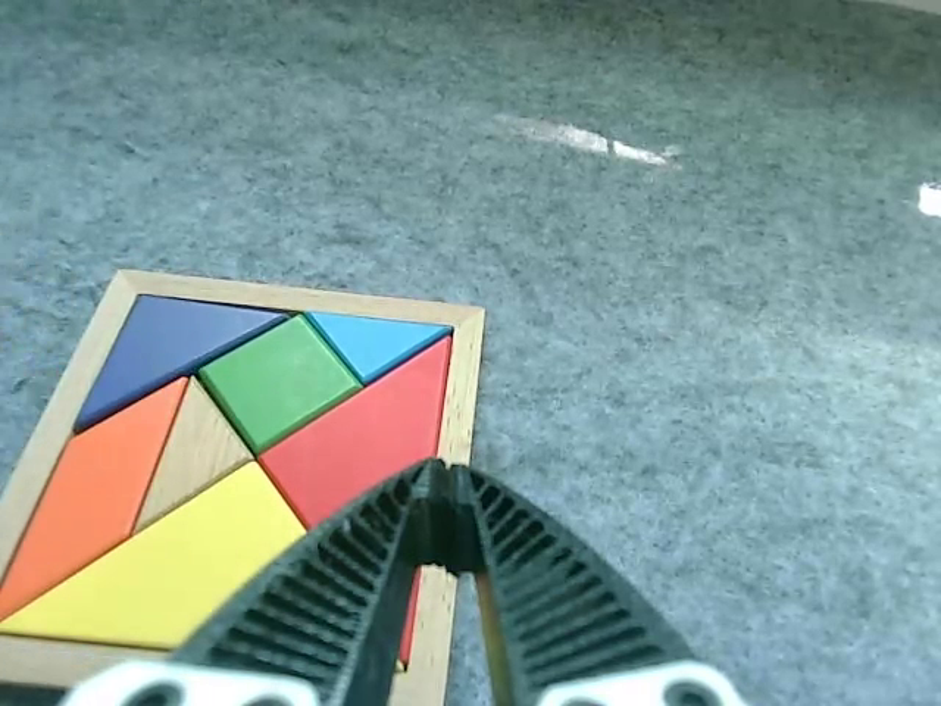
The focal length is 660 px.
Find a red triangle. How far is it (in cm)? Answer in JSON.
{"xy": [369, 433], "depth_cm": 18.8}
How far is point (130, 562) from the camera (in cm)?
16.3
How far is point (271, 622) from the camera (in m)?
0.08
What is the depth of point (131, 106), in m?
0.28
